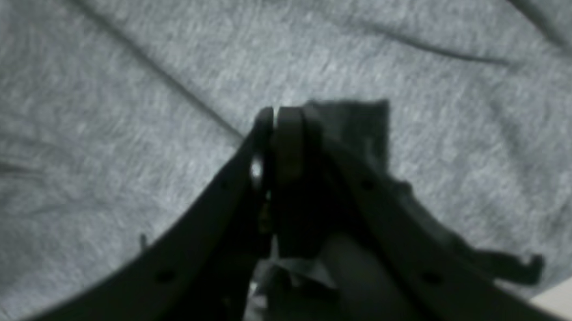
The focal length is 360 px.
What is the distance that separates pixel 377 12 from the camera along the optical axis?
0.140 m

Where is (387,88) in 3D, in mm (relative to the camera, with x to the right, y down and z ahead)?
(43, -31, 150)

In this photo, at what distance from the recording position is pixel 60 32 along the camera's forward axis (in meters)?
0.152

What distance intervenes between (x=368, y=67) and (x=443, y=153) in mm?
50

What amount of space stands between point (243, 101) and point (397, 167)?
7.5cm

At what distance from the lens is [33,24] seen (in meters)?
0.151

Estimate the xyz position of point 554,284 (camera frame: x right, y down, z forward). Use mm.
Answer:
(137, 63, 180)

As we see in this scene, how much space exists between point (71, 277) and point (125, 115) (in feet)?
0.308

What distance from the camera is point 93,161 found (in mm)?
164

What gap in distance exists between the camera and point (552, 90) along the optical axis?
0.148m

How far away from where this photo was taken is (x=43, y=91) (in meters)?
0.158

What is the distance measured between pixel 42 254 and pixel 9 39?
0.104 m

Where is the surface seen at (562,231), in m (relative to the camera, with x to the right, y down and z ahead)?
(0.130, 0.033, 0.165)

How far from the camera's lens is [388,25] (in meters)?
0.142

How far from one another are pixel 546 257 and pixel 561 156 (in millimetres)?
53

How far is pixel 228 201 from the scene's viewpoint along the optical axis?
0.081 meters

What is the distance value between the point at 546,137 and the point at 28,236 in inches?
9.80

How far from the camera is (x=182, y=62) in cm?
15.6
